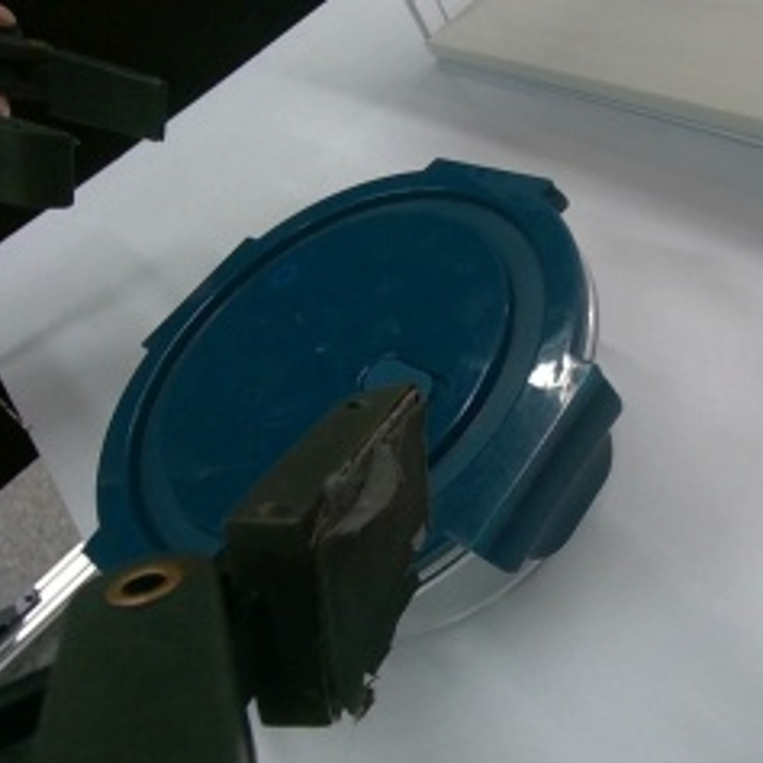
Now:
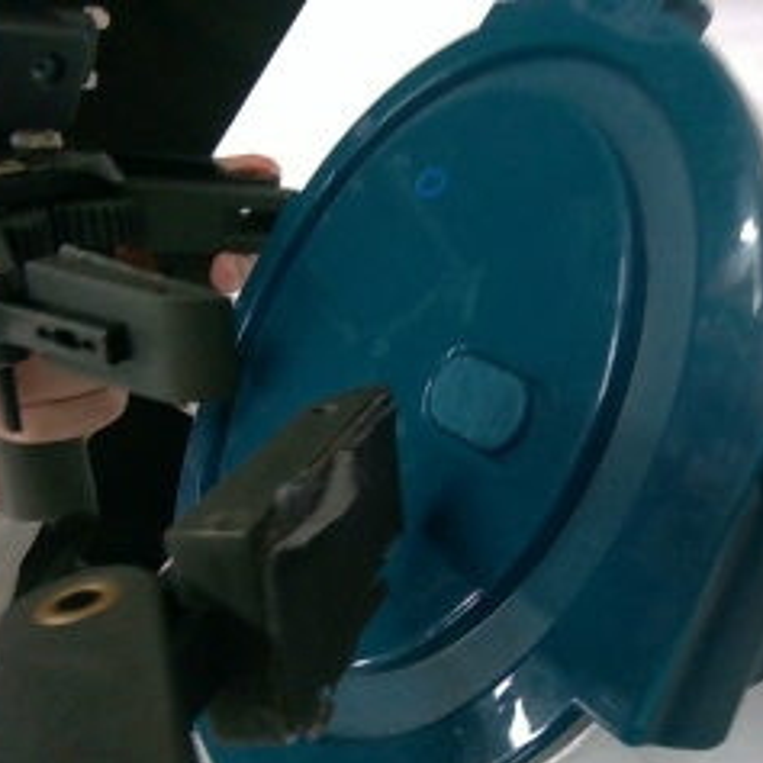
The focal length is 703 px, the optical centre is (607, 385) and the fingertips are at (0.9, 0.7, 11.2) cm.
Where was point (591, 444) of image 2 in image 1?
[471, 407]
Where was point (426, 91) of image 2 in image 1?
[366, 202]
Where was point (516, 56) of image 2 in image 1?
[437, 195]
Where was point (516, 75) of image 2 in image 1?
[434, 206]
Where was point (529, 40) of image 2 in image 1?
[451, 188]
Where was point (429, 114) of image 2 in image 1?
[362, 217]
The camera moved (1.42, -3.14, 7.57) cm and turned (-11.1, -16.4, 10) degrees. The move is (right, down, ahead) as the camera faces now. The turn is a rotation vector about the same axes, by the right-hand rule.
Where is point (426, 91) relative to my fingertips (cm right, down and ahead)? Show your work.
Match in image 1: (366, 202)
Lens distortion: small
Without the rotation = (366, 202) rotated by (11.1, 16.4, -10) degrees = (528, 92)
Shift in x = 528 - 426 = 102 px
Pixels from centre = 528 - 607 = -79 px
Depth = (focal length * move right - pixels from centre * move ahead) / shift = (703 * 1.42 - (-79) * 7.57) / 102 = (998.26 - (-598.03)) / 102 = 1596.29 / 102 = 15.6 cm
Right of the camera = (x - centre x) * depth / focal length = (426 - 607) * 15.6 / 703 = -4.0 cm
Down from the camera = (y - centre y) * depth / focal length = (91 - 385) * 15.6 / 703 = -6.5 cm
Offset = (right, down, depth) - fingertips = (-4.0, -6.5, 15.6) - (0.9, 0.7, 11.2) = (-4.9, -7.2, 4.4) cm
Would closing now pinch that exact spot? no
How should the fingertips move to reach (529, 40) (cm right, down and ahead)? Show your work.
Match in image 1: (451, 188)
Lens distortion: small
Without the rotation = (451, 188) rotated by (11.1, 16.4, -10) degrees = (605, 54)
Shift in x = 605 - 529 = 76 px
Pixels from centre = 605 - 607 = -2 px
Depth = (focal length * move right - pixels from centre * move ahead) / shift = (703 * 1.42 - (-2) * 7.57) / 76 = (998.26 - (-15.14)) / 76 = 1013.4 / 76 = 13.3 cm
Right of the camera = (x - centre x) * depth / focal length = (529 - 607) * 13.3 / 703 = -1.5 cm
Down from the camera = (y - centre y) * depth / focal length = (40 - 385) * 13.3 / 703 = -6.5 cm
Offset = (right, down, depth) - fingertips = (-1.5, -6.5, 13.3) - (0.9, 0.7, 11.2) = (-2.4, -7.2, 2.1) cm
Would closing now pinch that exact spot? no
